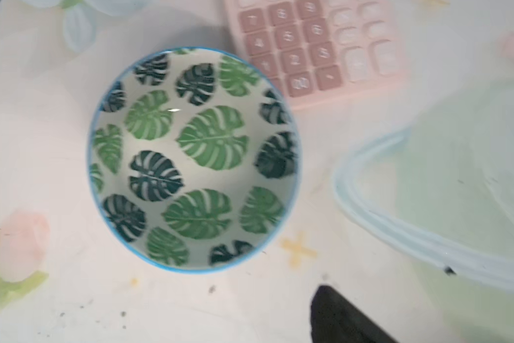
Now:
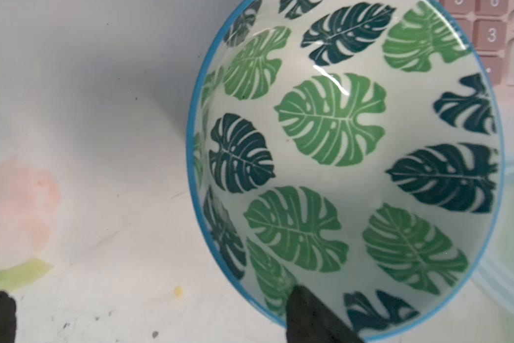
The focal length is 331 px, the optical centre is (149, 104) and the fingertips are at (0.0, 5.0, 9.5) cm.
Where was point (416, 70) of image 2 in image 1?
[244, 94]
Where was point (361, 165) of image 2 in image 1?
[241, 164]
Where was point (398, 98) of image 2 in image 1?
[245, 114]
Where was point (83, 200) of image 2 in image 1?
[63, 228]
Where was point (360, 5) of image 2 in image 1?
[193, 67]
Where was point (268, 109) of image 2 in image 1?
[171, 141]
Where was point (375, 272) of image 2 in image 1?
[237, 230]
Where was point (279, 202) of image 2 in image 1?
[189, 202]
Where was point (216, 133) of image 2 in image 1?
[135, 165]
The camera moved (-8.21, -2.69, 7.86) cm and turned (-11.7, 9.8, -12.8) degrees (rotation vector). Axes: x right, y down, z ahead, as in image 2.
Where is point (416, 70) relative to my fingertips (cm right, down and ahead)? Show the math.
Same point in image 1: (244, 94)
Lens distortion: small
Corrected for the turn = (244, 94) rotated by (11.7, -9.8, 12.8) degrees = (194, 42)
Disparity in x = 194 − 416 = -222 px
Pixels from centre = 194 − 149 = 45 px
Depth = (focal length × move right − pixels from centre × move ahead) ÷ disparity = (331 × (-8.21) − 45 × 7.86) ÷ (-222) = (-2717.51 − 353.7) ÷ (-222) = -3071.21 ÷ (-222) = 13.8 cm
Right of the camera = (x − centre x) × depth ÷ focal length = (416 − 149) × 13.8 ÷ 331 = 11.1 cm
Down from the camera = (y − centre y) × depth ÷ focal length = (70 − 104) × 13.8 ÷ 331 = -1.4 cm
From the fingertips = (right, down, depth) − fingertips = (11.1, -1.4, 13.8) − (0.0, 5.0, 9.5) = (11.1, -6.4, 4.3) cm
Between the fingers? no
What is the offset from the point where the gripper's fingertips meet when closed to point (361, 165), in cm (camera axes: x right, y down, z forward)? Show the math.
Same point in image 1: (241, 164)
Lens distortion: small
Corrected for the turn = (241, 164) rotated by (11.7, -9.8, 12.8) degrees = (174, 107)
Disparity in x = 174 − 361 = -187 px
Pixels from centre = 174 − 149 = 25 px
Depth = (focal length × move right − pixels from centre × move ahead) ÷ disparity = (331 × (-8.21) − 25 × 7.86) ÷ (-187) = (-2717.51 − 196.5) ÷ (-187) = -2914.01 ÷ (-187) = 15.6 cm
Right of the camera ≈ 10.0 cm
Down from the camera ≈ 2.6 cm
From the fingertips = (right, down, depth) − fingertips = (10.0, 2.6, 15.6) − (0.0, 5.0, 9.5) = (10.0, -2.4, 6.1) cm
Between the fingers? no
